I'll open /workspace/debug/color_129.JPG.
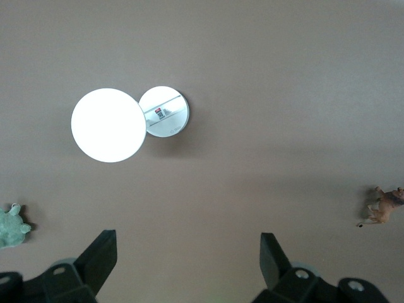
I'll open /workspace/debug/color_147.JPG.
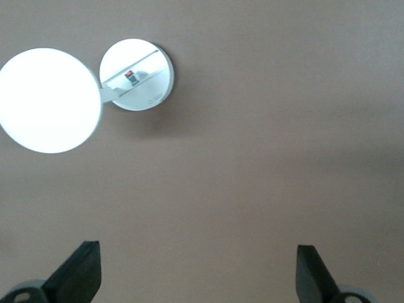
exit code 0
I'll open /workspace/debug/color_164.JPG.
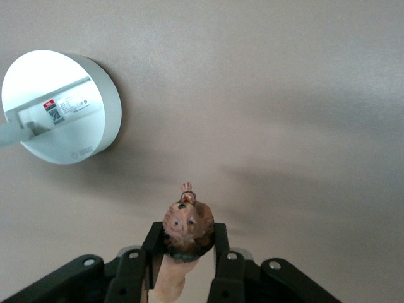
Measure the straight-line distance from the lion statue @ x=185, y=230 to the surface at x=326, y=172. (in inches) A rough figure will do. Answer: 8
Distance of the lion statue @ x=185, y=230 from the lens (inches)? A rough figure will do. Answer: 5
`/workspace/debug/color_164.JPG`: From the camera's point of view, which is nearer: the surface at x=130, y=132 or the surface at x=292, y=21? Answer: surface at x=292, y=21
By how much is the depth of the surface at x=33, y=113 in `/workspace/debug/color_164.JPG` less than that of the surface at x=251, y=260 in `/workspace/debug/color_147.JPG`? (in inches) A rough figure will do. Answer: 15
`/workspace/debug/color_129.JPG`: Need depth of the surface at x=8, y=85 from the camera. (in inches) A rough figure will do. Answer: 24
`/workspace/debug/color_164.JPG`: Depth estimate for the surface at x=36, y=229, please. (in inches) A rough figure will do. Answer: 14
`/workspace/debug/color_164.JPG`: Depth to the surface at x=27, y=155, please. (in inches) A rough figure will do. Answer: 12
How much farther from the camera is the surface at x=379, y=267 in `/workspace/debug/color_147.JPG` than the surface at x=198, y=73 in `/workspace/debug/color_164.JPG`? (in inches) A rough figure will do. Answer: 14
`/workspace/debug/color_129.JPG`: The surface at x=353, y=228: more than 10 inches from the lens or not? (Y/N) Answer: Y
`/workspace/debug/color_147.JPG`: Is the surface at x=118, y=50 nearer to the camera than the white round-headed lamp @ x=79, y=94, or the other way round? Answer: white round-headed lamp @ x=79, y=94
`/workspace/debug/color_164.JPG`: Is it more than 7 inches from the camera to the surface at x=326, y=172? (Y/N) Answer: Y
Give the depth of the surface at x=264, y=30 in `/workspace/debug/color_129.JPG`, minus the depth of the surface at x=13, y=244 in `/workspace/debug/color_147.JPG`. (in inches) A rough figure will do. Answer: -5
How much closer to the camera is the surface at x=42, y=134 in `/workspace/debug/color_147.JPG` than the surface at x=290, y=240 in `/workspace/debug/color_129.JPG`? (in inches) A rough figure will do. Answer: 10
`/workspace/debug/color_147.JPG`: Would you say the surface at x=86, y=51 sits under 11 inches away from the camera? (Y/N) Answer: N
